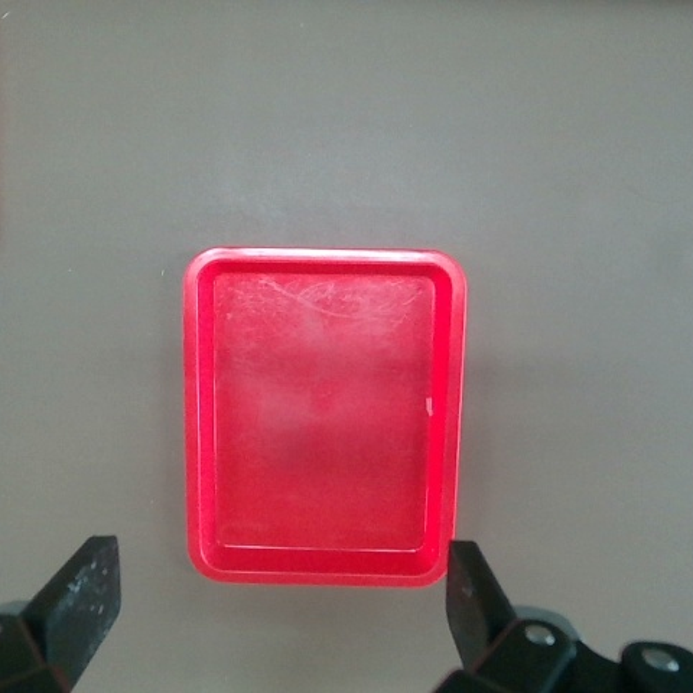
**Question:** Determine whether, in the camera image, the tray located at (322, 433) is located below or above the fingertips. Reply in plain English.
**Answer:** In the camera image, the tray located at (322, 433) is above the fingertips.

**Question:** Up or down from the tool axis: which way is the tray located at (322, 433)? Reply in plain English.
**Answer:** Move down.

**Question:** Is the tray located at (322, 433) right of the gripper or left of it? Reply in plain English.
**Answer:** I'm going with right.

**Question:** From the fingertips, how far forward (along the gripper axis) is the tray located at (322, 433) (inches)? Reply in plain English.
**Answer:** 15.8 inches forward.

